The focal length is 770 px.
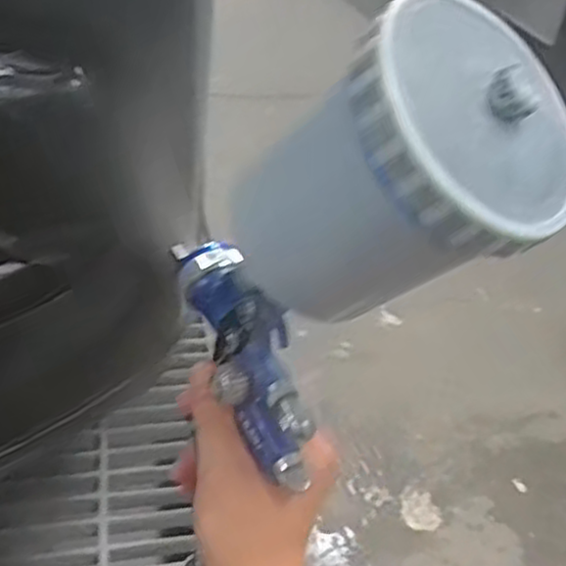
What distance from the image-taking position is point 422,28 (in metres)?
0.27

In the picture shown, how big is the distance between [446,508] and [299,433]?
754 millimetres

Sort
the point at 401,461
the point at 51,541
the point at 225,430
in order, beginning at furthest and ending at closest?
1. the point at 401,461
2. the point at 51,541
3. the point at 225,430

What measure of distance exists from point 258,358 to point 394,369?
1.02m

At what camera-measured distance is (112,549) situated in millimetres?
947

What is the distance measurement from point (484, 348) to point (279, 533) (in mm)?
1027

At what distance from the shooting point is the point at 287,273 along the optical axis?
1.076 feet

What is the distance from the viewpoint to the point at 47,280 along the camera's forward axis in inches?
22.65

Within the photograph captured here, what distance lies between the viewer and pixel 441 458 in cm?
116.1

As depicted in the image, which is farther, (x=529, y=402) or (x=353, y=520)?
(x=529, y=402)

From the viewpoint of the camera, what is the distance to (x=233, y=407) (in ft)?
1.31

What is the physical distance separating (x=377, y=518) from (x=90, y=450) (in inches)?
16.64

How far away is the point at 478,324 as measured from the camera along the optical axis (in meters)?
1.38

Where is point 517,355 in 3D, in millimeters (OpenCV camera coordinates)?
(411, 128, 1332)

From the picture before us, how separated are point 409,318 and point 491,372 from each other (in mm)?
177

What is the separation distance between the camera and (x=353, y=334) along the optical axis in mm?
1384

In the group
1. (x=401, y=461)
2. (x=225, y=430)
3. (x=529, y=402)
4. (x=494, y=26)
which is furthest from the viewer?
(x=529, y=402)

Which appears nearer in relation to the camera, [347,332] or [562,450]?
[562,450]

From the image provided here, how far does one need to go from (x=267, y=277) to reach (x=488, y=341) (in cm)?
109.1

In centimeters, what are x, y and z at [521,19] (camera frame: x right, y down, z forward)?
(66.9, -73.8, 217.0)

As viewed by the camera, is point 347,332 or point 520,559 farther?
point 347,332

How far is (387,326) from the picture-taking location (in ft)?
4.64

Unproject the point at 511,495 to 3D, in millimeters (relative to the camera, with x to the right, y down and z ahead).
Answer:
(329, 305, 1086)
